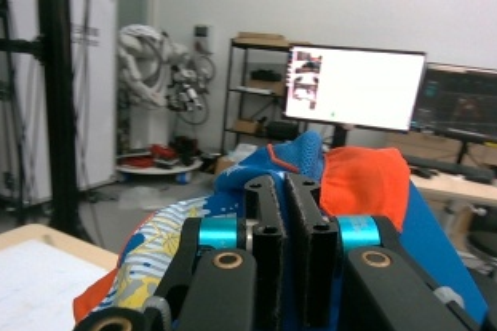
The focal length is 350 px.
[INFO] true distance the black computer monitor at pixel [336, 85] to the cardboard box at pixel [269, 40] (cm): 153.8
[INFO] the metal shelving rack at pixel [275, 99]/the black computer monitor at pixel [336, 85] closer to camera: black computer monitor
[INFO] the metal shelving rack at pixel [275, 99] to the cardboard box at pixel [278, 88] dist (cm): 27.3
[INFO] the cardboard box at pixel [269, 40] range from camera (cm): 295.9
